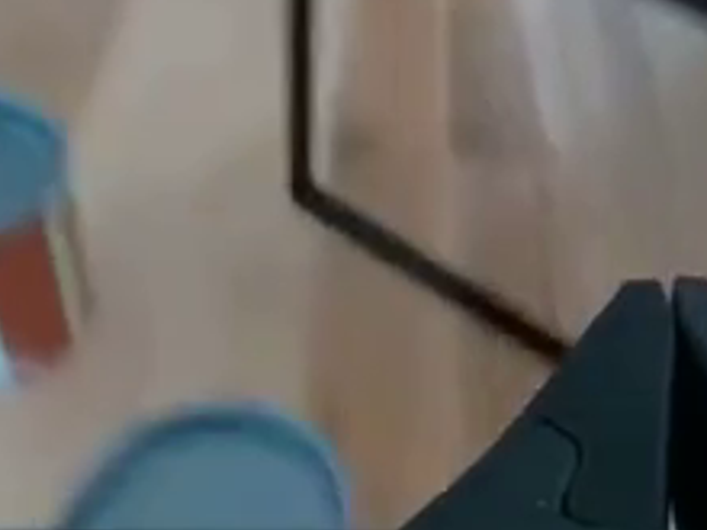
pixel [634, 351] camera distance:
3.3 inches
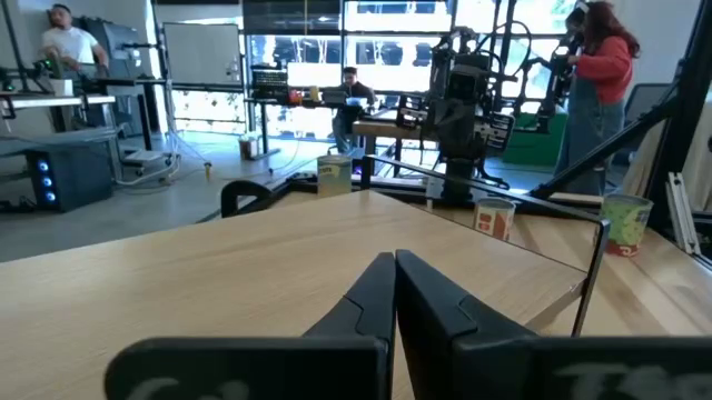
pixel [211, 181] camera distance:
143.4 inches
